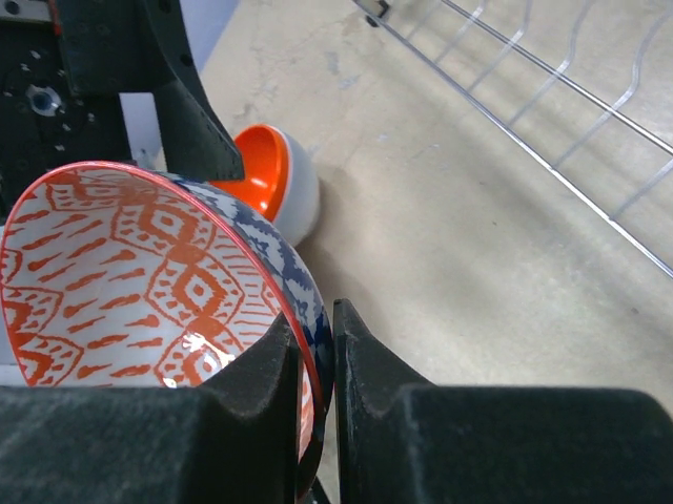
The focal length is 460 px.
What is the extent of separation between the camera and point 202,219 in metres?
0.15

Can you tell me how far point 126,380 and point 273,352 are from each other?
0.339 feet

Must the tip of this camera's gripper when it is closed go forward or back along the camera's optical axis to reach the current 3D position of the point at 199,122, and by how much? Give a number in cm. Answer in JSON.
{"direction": "forward", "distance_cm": 7.1}

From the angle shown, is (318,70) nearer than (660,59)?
No

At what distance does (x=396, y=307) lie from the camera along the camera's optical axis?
0.32 meters

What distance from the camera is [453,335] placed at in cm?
28.8

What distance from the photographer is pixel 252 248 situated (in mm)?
112

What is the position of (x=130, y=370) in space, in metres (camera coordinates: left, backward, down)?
(0.079, -0.172, 0.045)

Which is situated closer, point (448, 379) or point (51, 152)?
point (51, 152)

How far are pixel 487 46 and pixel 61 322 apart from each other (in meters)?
0.32

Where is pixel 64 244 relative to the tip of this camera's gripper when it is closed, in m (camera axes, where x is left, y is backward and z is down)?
(0.087, -0.002, -0.020)

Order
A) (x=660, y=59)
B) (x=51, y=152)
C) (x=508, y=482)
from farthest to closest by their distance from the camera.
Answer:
(x=660, y=59), (x=51, y=152), (x=508, y=482)

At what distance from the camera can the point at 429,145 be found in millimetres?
342

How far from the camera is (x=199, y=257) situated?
167 millimetres

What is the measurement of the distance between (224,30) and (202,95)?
50.0 cm

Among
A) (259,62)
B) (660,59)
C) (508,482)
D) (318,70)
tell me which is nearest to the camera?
(508,482)

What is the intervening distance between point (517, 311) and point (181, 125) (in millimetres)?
212

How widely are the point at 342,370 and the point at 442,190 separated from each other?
0.25 m

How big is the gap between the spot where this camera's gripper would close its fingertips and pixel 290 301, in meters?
0.04

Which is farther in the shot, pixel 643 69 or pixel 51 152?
pixel 643 69

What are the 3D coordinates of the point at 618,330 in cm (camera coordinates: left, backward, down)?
(-14.1, -22.9, 3.9)

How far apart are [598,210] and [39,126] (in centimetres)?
29.0

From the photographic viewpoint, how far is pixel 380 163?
0.37 meters

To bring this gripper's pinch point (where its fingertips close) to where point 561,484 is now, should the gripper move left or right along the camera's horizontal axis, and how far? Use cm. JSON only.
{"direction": "right", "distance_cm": 2.1}

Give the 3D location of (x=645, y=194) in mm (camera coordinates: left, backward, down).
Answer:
(-159, -238, -29)

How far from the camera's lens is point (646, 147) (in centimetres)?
24.3

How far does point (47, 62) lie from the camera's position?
22.0 cm
